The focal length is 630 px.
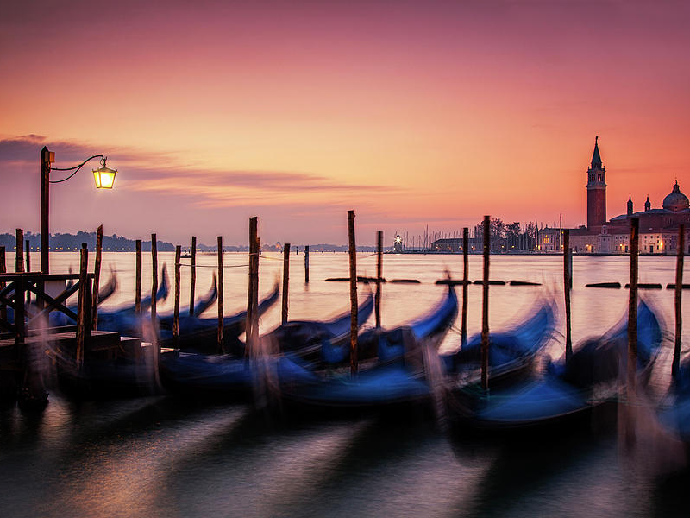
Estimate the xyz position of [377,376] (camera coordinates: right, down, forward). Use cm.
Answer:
(37, 136, 732)

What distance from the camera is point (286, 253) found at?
15.4m

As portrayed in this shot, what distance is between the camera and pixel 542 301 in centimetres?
1023

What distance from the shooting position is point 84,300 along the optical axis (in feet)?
23.7

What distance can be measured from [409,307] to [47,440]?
648 inches

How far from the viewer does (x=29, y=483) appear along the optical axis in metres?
5.14

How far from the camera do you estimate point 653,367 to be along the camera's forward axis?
330 inches

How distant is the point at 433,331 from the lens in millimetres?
10518

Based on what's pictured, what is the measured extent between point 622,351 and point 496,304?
14.2 metres

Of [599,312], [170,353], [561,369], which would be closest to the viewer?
[561,369]

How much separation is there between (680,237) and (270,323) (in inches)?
372

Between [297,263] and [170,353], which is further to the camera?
[297,263]

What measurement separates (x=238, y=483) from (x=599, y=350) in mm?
5131

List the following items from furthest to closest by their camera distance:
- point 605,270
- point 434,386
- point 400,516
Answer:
point 605,270
point 434,386
point 400,516

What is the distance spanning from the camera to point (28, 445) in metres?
5.99

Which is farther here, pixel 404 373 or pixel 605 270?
pixel 605 270

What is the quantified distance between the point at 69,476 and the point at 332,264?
62359 mm

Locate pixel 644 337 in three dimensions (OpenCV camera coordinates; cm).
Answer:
(424, 112, 891)

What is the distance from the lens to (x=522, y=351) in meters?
8.83

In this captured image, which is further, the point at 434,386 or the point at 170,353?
the point at 170,353

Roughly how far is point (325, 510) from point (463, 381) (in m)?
3.36

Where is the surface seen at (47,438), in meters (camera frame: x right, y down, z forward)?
(-2.90, 1.75, 6.22)

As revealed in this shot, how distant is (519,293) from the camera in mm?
26144
